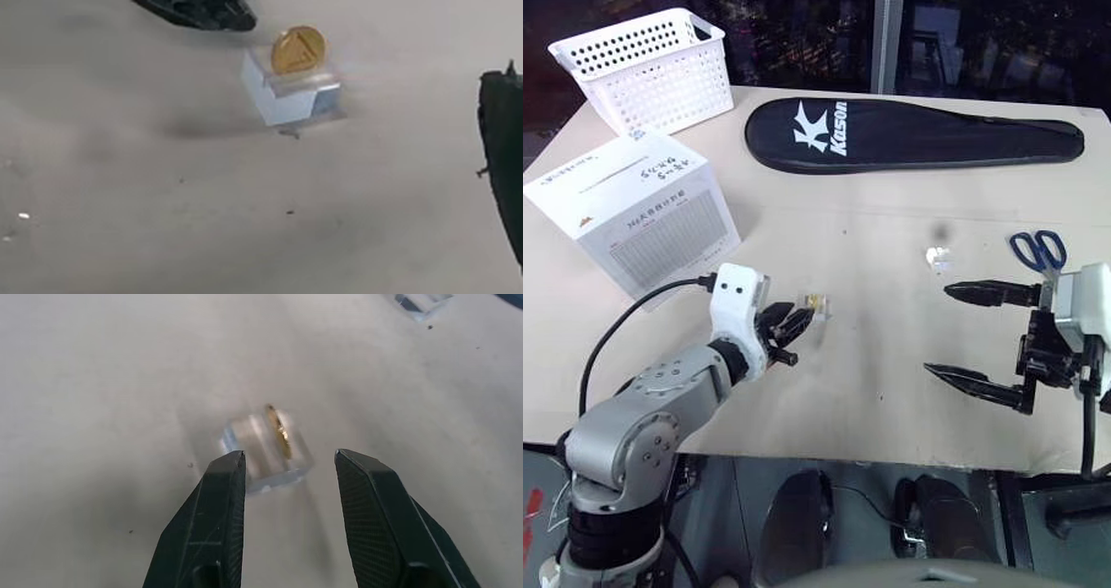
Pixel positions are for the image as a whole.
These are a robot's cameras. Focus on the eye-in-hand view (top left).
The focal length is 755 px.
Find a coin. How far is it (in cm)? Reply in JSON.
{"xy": [302, 46], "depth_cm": 28.7}
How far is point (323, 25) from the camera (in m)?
0.343
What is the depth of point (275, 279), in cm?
25.2
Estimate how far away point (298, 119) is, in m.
0.303
